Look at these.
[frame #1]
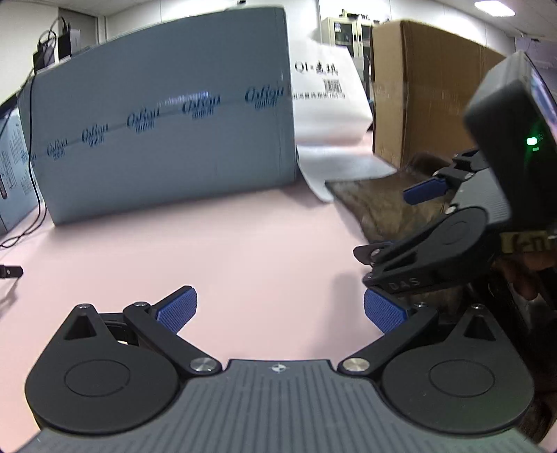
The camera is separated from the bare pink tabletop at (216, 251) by 279 millimeters.
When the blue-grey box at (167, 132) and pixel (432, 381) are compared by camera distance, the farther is the blue-grey box at (167, 132).
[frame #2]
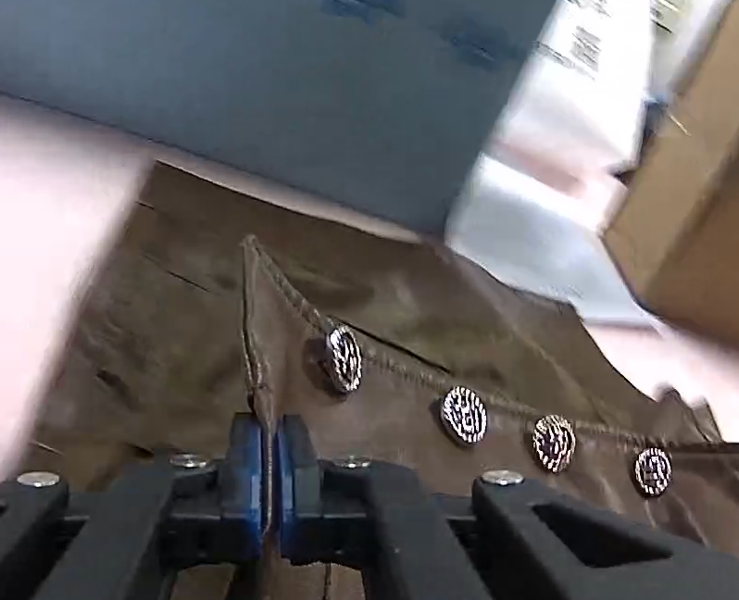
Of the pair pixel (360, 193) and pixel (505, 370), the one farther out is pixel (360, 193).
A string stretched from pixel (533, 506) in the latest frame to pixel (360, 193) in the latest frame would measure 408 millimeters.
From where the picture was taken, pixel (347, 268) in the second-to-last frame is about 241 millimeters away.
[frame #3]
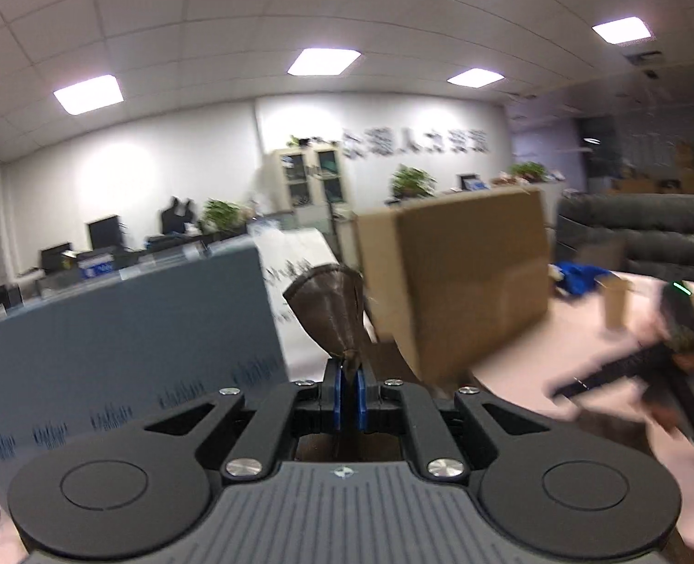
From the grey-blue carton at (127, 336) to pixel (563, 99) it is 6685 millimeters.
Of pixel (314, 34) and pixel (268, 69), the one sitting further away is pixel (268, 69).
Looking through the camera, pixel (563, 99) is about 4540 millimeters away.
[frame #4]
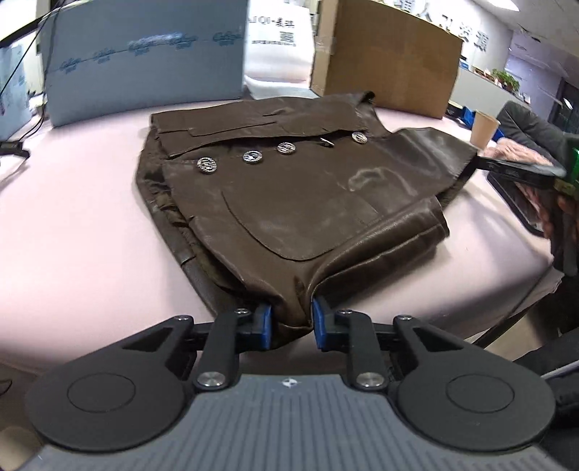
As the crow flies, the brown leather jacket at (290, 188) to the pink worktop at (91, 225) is 218 millimeters.
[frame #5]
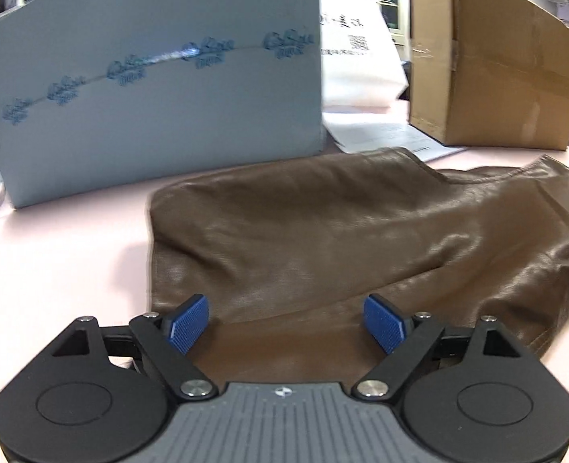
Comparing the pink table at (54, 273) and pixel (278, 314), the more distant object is the pink table at (54, 273).
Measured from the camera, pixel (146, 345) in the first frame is 72 millimeters away.
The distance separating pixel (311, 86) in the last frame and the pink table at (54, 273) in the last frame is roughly 329 millimeters.
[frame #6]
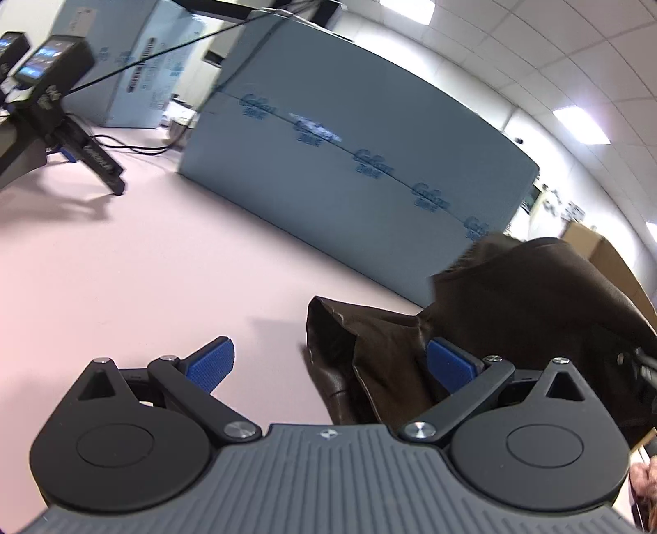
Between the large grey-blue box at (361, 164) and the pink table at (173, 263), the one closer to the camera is the pink table.
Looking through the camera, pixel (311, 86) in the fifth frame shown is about 314 millimeters away.
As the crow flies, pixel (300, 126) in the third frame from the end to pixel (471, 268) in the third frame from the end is 294 millimeters.
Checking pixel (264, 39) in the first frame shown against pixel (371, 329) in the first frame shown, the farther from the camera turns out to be pixel (264, 39) in the first frame shown.
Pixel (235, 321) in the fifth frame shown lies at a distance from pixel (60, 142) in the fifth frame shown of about 333 millimeters.
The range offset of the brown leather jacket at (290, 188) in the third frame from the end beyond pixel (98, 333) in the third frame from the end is 108 millimeters.
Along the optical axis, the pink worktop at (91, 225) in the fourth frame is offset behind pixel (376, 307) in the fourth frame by 32 millimeters.
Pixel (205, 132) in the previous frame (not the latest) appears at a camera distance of 325 millimeters.
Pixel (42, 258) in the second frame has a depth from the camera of 317 millimeters.
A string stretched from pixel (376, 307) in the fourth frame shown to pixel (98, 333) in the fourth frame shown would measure 216 millimeters.
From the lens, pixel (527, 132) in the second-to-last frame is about 391 millimeters away.
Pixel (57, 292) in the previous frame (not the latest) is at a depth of 192 millimeters.
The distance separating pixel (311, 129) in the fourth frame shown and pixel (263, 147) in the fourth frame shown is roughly 88 millimeters.
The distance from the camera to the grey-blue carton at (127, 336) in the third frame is 291 millimeters.
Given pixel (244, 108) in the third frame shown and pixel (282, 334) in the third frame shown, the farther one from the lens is pixel (244, 108) in the third frame shown.
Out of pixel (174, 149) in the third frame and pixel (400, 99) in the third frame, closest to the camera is pixel (174, 149) in the third frame.
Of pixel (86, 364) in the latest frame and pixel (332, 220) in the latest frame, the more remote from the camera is pixel (332, 220) in the latest frame.
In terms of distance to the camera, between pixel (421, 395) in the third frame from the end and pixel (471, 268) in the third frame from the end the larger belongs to pixel (471, 268) in the third frame from the end.
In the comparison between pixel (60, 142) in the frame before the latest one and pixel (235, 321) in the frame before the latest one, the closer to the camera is pixel (235, 321) in the frame before the latest one.
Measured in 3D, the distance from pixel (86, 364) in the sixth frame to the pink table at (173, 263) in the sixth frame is 140 millimeters.
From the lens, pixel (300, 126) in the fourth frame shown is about 370 millimeters away.
